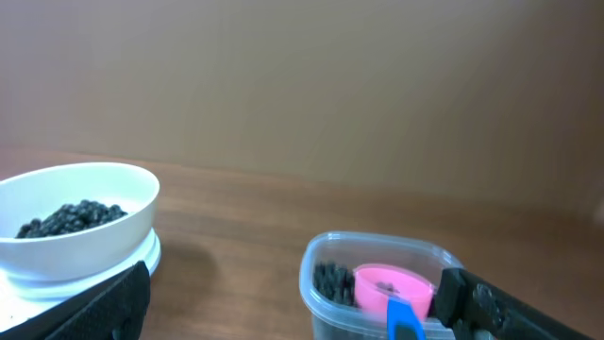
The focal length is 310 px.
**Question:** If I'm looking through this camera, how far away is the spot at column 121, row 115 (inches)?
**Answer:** I'd estimate 25.0 in.

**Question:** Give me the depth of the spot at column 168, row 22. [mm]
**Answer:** 557 mm or so.

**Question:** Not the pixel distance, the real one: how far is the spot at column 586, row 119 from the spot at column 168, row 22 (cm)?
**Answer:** Roughly 78.1 cm in a straight line.

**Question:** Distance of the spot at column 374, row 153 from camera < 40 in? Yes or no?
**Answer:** yes

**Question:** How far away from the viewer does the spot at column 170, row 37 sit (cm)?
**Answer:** Estimated at 56.7 cm.

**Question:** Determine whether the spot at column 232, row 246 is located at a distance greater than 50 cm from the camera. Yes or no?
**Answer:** no

